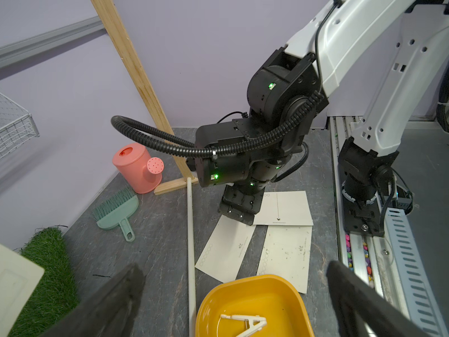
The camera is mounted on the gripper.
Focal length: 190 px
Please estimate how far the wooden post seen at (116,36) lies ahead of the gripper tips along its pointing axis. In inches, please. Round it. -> The fingertips would draw level with the wooden post seen at (116,36) after a forward move of 12 inches.
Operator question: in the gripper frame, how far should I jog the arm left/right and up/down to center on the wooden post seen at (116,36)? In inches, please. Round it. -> Aligning the claw with the wooden post seen at (116,36) in the tool frame takes 7 inches to the left and 5 inches up.
